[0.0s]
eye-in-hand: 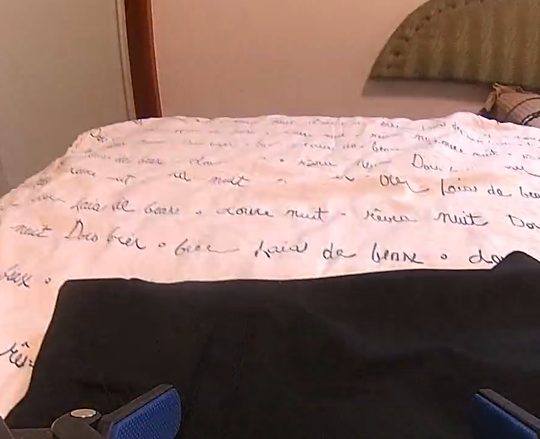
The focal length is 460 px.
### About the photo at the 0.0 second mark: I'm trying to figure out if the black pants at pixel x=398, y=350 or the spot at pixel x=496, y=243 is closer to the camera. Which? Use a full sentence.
Between the spot at pixel x=496, y=243 and the black pants at pixel x=398, y=350, the nearer to the camera turns out to be the black pants at pixel x=398, y=350.

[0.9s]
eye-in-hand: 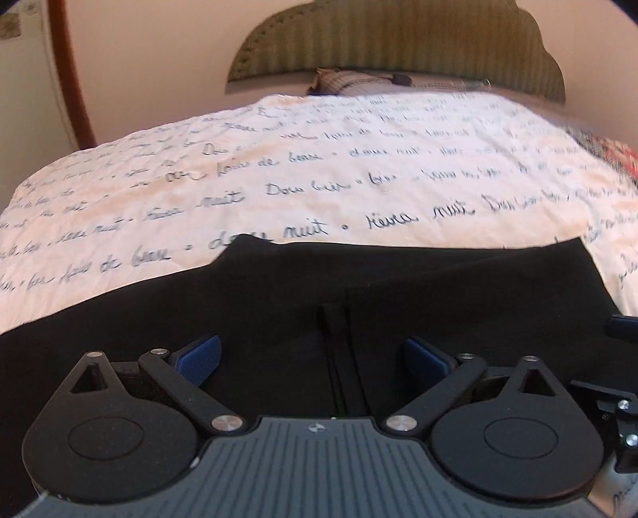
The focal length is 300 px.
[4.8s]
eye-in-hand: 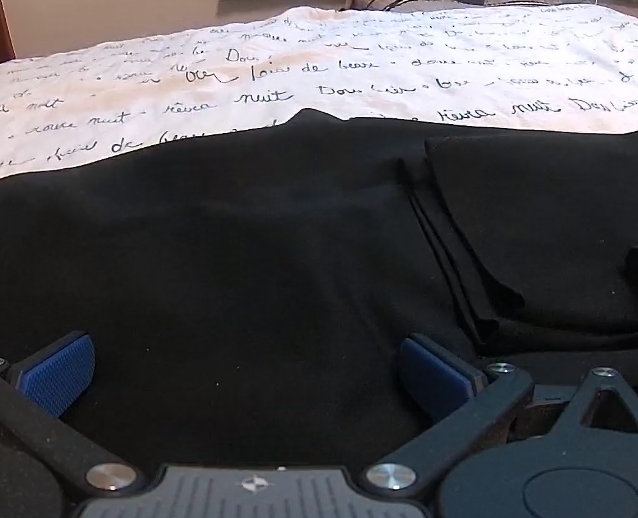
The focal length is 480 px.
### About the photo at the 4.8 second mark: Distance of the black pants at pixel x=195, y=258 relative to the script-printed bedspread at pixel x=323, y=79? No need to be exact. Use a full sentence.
The vector from the script-printed bedspread at pixel x=323, y=79 to the black pants at pixel x=195, y=258 has a length of 28 centimetres.

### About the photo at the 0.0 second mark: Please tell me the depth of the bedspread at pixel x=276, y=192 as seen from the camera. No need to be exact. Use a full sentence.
The bedspread at pixel x=276, y=192 is at a depth of 43 centimetres.

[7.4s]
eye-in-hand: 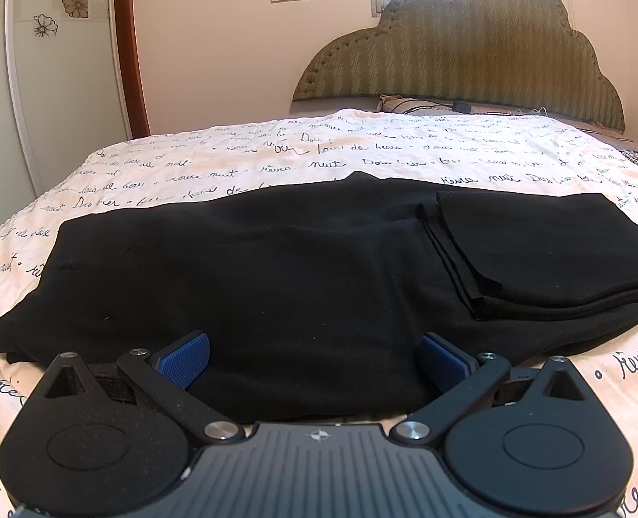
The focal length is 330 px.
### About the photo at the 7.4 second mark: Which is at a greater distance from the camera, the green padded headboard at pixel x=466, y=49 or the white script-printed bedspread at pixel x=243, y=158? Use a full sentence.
Comparing the green padded headboard at pixel x=466, y=49 with the white script-printed bedspread at pixel x=243, y=158, the object at greater depth is the green padded headboard.

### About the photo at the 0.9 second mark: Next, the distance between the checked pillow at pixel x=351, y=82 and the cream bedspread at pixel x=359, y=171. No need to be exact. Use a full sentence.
The distance from the checked pillow at pixel x=351, y=82 to the cream bedspread at pixel x=359, y=171 is 87 centimetres.

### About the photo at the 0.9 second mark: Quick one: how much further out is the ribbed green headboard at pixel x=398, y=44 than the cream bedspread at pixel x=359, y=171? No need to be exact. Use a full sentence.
The extra depth of the ribbed green headboard at pixel x=398, y=44 over the cream bedspread at pixel x=359, y=171 is 76 centimetres.

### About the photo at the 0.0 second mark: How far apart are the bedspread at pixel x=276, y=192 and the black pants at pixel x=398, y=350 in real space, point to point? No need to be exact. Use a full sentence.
The segment joining the bedspread at pixel x=276, y=192 and the black pants at pixel x=398, y=350 has a length of 26 centimetres.

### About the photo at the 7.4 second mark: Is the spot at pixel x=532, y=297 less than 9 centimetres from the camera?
No

